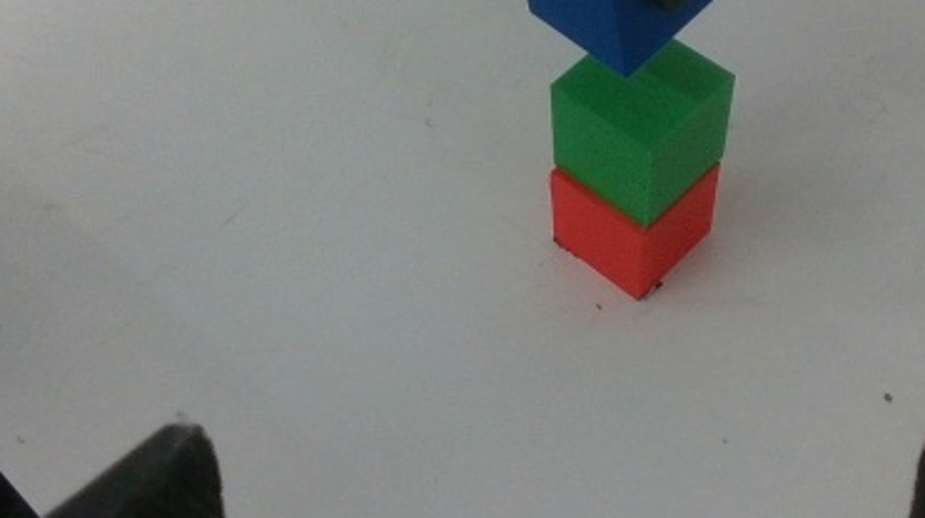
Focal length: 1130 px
> How wide should I open the fingers to get around the green cube at pixel 639,125? I need it in centimeters. A rough figure will do. Digits only.
7
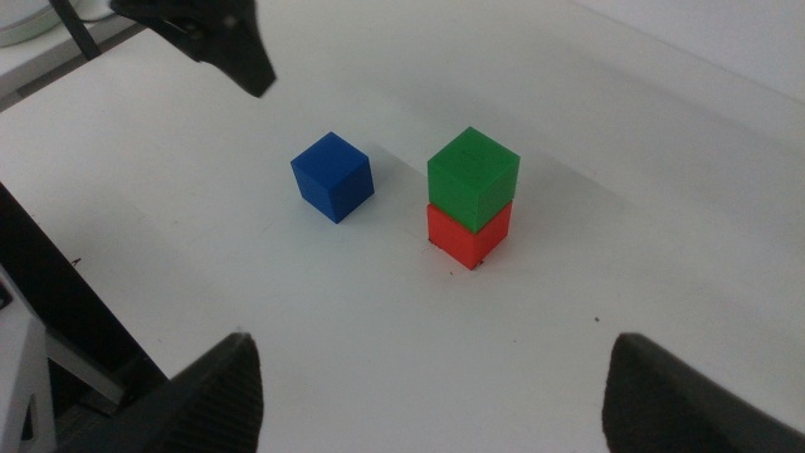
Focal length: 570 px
> How wide should I open the fingers to get around the blue cube at pixel 331,167? I need it in centimeters. A rough figure will do. Digits only.
7
